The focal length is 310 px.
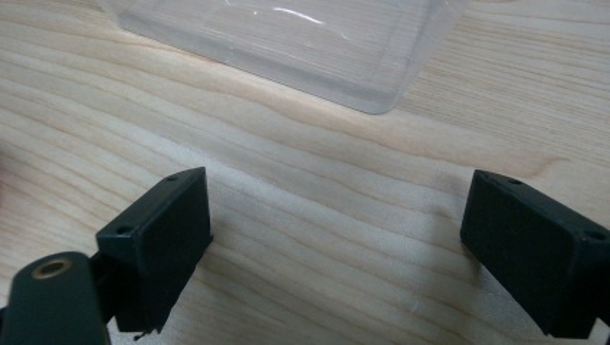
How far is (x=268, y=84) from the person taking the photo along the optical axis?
132mm

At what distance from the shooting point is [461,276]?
0.314ft

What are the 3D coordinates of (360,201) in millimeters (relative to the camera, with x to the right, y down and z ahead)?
(19, 10, 107)

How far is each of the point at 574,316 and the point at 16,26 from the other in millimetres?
234

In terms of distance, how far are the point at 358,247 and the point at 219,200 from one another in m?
0.050

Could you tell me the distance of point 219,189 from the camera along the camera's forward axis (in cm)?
11.0

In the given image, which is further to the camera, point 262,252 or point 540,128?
point 540,128

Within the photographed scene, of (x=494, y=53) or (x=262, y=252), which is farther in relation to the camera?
(x=494, y=53)

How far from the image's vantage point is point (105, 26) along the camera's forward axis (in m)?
0.151

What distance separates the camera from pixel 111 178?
0.366ft

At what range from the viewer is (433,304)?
0.092 metres

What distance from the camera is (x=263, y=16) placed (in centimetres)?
15.3

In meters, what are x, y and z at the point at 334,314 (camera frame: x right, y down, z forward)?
(0.009, 0.041, 0.091)

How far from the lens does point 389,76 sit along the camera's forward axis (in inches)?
5.28

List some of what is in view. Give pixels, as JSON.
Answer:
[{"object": "clear plastic tray", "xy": [288, 36]}]

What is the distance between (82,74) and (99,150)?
0.145 feet

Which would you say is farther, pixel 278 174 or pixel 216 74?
pixel 216 74
